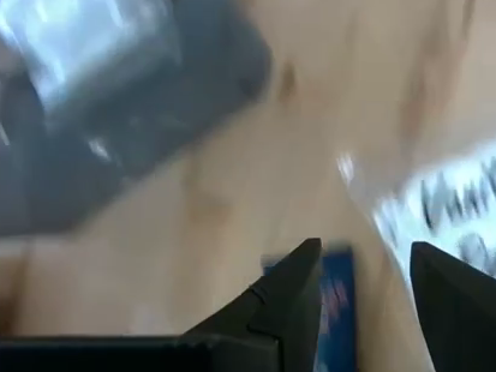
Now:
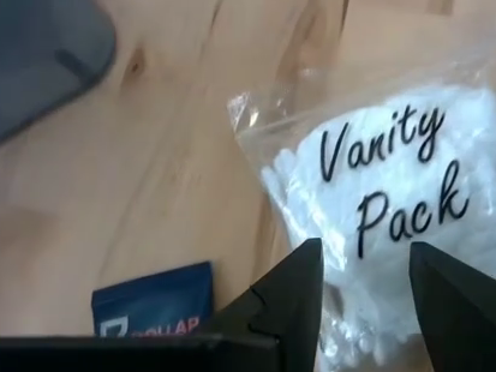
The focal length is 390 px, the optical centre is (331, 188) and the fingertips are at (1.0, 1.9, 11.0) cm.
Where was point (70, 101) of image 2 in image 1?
[239, 112]
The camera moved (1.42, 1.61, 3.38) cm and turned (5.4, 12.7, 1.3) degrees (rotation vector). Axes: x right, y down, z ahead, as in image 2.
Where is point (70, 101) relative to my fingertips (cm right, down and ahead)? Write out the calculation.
In image 1: (239, 112)
Lens distortion: small
Without the rotation = (239, 112) rotated by (-5.4, -12.7, -1.3) degrees = (142, 148)
Parallax in x = 142 - 70 = 72 px
Pixels from centre = 142 - 331 = -189 px
Depth = (focal length · move right - pixels from centre · move ahead) / parallax = (390 · 1.42 - (-189) · 3.38) / 72 = (553.8 - (-638.82)) / 72 = 1192.62 / 72 = 16.6 cm
Right of the camera ≈ -11.3 cm
Down from the camera ≈ -3.7 cm
From the fingertips = (right, down, depth) - fingertips = (-11.3, -3.7, 16.6) - (1.0, 1.9, 11.0) = (-12.3, -5.6, 5.6) cm
Is that point where the fingertips would close? no
